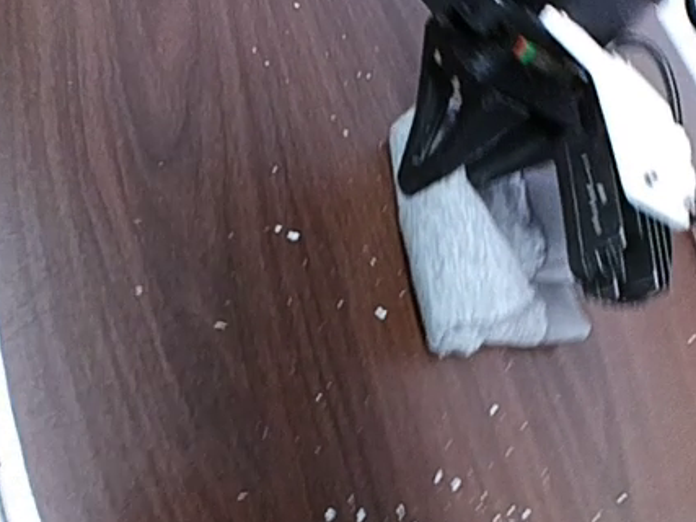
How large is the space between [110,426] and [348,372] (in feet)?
0.32

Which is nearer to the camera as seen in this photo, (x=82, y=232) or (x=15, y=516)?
(x=15, y=516)

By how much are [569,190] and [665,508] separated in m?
0.25

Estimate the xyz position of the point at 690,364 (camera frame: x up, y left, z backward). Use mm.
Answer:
(-72, -246, -340)

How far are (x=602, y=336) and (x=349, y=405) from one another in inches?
6.80

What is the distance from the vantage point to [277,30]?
0.27 meters

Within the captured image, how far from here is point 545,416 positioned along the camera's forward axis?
0.26 m

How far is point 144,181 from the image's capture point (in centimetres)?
21.2

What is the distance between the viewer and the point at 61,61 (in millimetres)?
212

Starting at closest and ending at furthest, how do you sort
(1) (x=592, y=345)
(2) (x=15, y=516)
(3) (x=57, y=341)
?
(2) (x=15, y=516), (3) (x=57, y=341), (1) (x=592, y=345)

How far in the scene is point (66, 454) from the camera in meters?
0.16

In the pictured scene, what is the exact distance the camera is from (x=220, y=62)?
9.83 inches

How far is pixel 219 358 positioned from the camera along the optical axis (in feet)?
0.66

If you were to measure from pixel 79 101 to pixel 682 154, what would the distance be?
23.2 cm

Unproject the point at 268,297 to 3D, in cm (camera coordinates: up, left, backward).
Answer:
(-1.5, 3.2, -21.9)

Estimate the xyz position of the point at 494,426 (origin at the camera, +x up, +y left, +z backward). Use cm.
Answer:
(-7.7, -6.9, -24.5)

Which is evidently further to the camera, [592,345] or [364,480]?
[592,345]

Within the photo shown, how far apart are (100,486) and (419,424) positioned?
132mm

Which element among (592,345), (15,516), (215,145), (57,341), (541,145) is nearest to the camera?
(15,516)

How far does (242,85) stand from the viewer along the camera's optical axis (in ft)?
0.82

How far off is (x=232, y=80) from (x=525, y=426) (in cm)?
21.8

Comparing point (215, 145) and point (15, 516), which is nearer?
point (15, 516)

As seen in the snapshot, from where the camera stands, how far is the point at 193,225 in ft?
0.70
